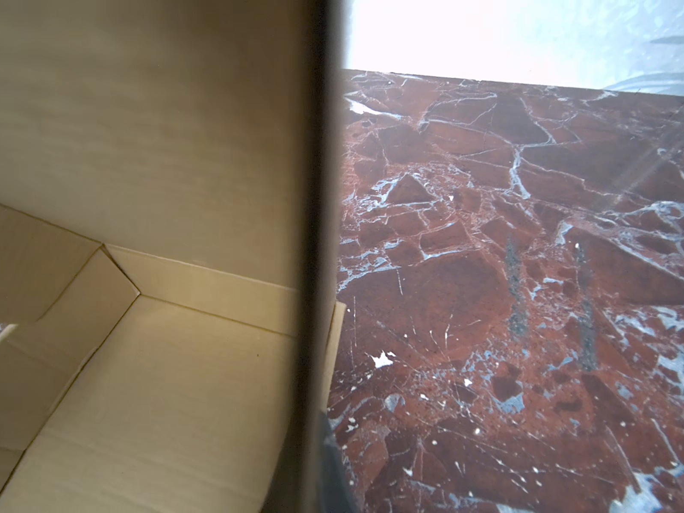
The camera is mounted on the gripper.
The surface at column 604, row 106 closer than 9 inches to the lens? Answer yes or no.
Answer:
no
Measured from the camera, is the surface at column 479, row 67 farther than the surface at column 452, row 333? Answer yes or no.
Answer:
yes
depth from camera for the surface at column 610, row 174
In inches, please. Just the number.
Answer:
13.0
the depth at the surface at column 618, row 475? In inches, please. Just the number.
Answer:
6.8
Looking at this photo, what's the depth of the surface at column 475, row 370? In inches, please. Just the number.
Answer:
7.6
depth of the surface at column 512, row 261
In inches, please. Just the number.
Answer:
9.8
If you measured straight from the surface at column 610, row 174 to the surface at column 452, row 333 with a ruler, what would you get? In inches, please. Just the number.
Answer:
10.3
